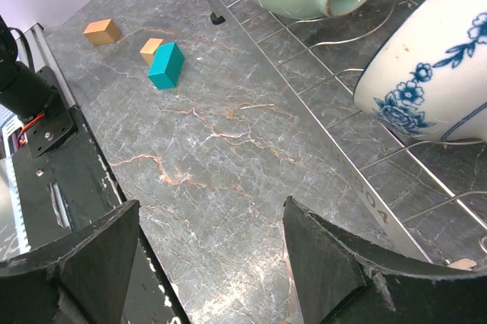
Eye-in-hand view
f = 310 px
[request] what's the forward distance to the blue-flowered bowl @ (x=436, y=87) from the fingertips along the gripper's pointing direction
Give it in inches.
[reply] Around 0.9 inches
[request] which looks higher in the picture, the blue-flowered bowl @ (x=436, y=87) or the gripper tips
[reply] The blue-flowered bowl @ (x=436, y=87)
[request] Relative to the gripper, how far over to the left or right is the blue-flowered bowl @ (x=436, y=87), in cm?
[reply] 9.2 centimeters right
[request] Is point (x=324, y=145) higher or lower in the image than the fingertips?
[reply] Higher
